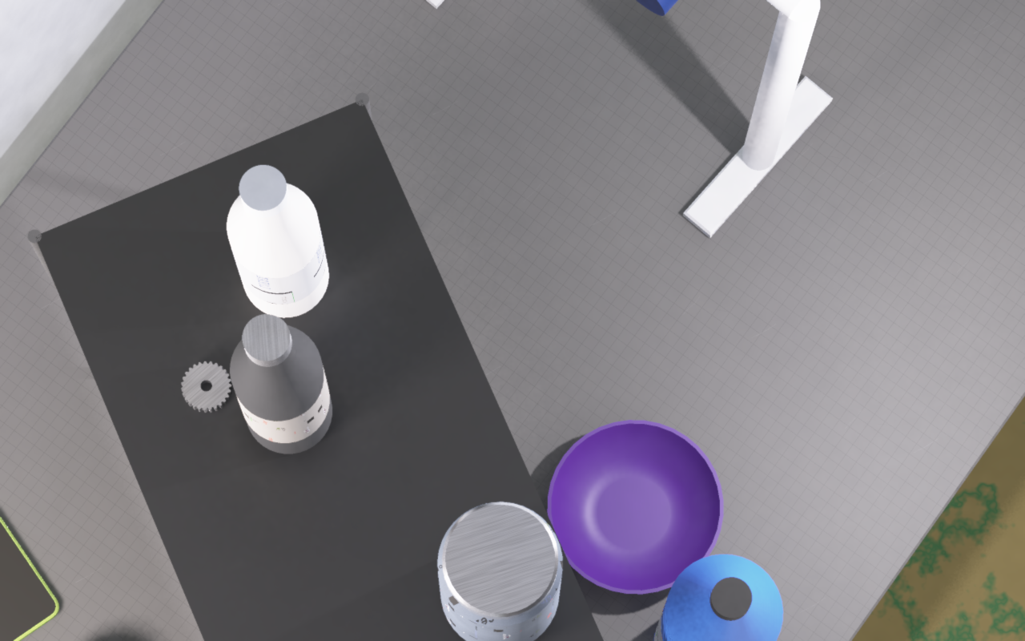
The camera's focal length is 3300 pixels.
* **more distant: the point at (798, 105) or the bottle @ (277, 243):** the point at (798, 105)
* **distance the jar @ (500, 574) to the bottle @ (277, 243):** 0.8 feet
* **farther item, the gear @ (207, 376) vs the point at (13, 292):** the point at (13, 292)
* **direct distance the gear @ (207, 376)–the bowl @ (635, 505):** 1.8 feet
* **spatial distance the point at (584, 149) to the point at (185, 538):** 2.2 feet
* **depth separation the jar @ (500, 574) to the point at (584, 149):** 2.3 feet
